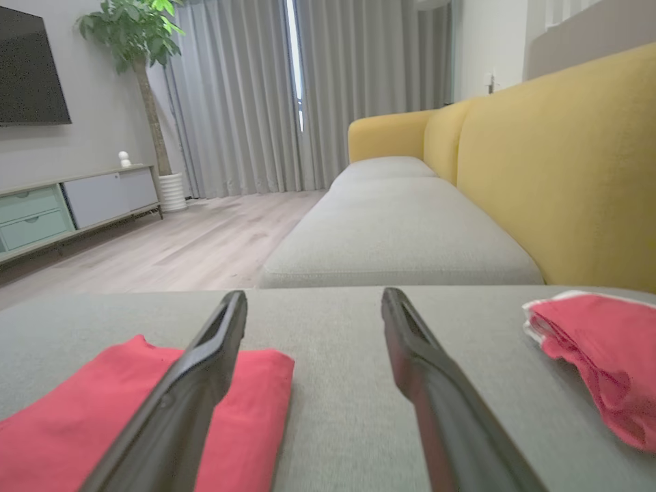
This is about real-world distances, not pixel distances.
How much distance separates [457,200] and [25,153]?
2.703 meters

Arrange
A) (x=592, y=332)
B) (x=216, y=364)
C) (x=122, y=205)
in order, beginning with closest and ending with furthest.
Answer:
(x=216, y=364) → (x=592, y=332) → (x=122, y=205)

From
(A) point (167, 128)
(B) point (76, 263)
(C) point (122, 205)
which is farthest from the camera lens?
(A) point (167, 128)

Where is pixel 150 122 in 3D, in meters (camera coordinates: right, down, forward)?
(-1.674, -1.166, 3.162)

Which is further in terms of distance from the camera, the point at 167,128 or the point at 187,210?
the point at 167,128

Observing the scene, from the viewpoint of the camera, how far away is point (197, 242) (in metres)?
2.197

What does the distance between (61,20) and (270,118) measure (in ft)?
6.217

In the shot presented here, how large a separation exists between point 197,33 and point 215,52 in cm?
26.4

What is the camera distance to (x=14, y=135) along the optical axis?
81.79 inches

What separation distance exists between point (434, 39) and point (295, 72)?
135.4cm

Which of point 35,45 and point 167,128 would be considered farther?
point 167,128

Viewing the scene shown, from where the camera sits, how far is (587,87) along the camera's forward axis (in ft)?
1.882

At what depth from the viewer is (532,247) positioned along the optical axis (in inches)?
27.58

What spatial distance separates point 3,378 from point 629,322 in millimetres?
598

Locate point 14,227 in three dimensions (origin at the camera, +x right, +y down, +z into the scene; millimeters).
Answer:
(-1753, -111, 1757)

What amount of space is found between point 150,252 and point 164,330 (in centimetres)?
193.3

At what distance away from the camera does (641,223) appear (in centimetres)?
49.9

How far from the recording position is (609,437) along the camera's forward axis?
0.709 ft

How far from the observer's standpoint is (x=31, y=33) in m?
2.137

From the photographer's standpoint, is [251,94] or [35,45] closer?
[35,45]

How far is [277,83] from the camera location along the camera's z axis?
359.4 cm

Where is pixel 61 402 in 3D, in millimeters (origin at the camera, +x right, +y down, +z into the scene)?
(-199, 117, 227)

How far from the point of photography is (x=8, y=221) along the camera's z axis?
1726 mm
